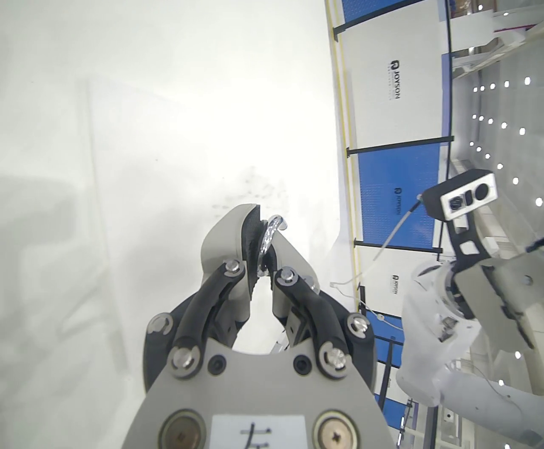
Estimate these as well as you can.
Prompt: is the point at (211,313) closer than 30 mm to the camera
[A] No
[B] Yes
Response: [A]

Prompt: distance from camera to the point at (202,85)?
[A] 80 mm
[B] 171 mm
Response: [B]

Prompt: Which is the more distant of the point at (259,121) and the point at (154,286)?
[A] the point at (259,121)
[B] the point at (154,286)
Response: [A]

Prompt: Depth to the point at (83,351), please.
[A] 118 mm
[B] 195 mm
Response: [A]

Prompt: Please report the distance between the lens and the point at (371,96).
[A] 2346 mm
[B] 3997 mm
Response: [A]

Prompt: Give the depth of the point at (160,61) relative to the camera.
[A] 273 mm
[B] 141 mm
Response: [B]

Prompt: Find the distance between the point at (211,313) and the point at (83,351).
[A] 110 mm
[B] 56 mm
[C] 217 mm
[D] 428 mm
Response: [A]

